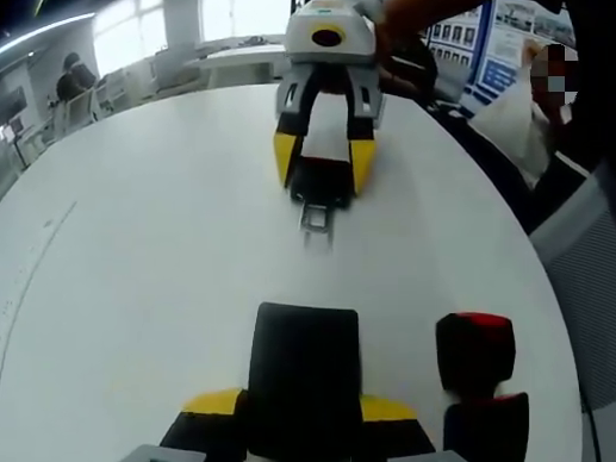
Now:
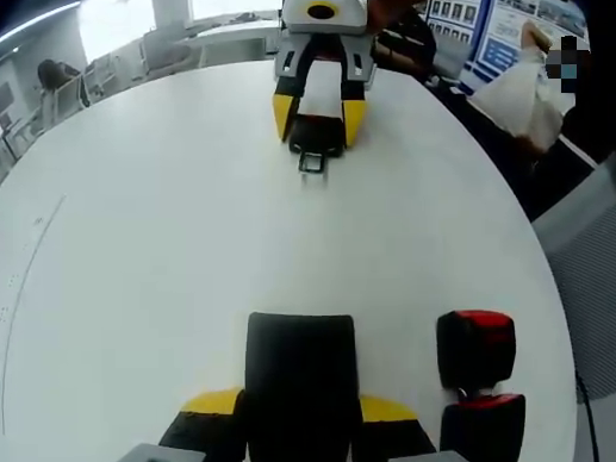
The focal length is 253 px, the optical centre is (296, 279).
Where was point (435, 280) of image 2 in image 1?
[435, 289]
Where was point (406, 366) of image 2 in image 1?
[409, 371]
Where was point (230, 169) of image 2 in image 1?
[237, 186]
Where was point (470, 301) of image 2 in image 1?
[469, 310]
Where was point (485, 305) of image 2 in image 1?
[484, 309]
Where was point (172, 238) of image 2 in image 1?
[179, 247]
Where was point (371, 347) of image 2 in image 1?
[373, 352]
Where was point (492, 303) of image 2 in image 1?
[492, 311]
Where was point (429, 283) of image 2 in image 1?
[429, 293]
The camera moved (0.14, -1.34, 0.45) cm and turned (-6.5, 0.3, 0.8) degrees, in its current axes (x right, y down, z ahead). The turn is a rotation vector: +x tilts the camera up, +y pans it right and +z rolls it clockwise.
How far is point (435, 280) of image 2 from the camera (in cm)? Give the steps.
Same point in image 1: (435, 289)
Lens distortion: too large to triangulate
Estimated depth: about 16.5 cm
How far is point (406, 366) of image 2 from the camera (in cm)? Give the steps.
Same point in image 1: (409, 371)
Lens distortion: too large to triangulate
Estimated depth: about 13.8 cm
